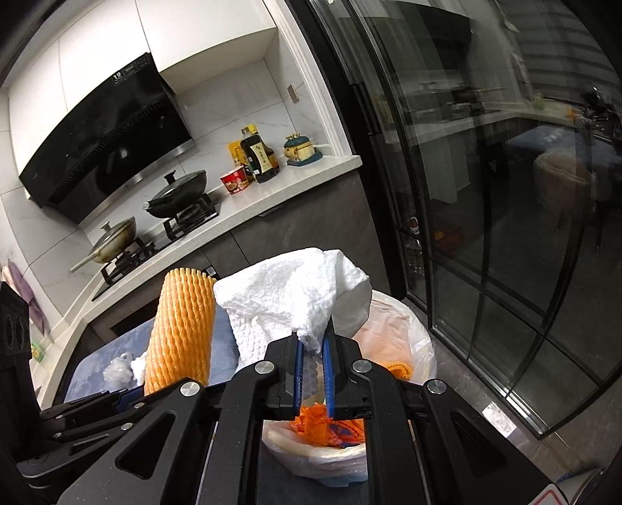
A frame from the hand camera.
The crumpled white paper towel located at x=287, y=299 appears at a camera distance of 124 mm.
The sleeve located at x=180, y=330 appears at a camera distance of 146 mm.
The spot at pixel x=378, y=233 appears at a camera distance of 1002 mm.
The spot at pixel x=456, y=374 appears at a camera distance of 808 mm.
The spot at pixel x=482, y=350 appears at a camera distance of 699 mm.
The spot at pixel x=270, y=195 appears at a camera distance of 773 mm.
